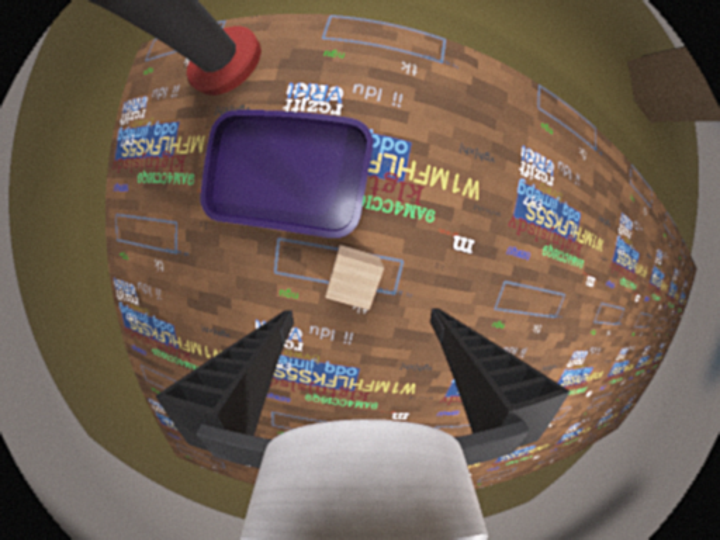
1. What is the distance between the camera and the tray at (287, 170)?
Looks like 22.1 centimeters.
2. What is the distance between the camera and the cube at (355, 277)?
Looks like 21.5 centimeters.
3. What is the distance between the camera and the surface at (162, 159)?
Looks like 20.7 centimeters.
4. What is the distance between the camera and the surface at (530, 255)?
Looks like 25.8 centimeters.
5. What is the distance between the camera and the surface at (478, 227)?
Looks like 24.7 centimeters.
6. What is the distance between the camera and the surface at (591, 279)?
Looks like 27.4 centimeters.
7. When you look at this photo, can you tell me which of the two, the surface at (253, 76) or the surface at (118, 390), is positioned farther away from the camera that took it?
The farther one is the surface at (118, 390).
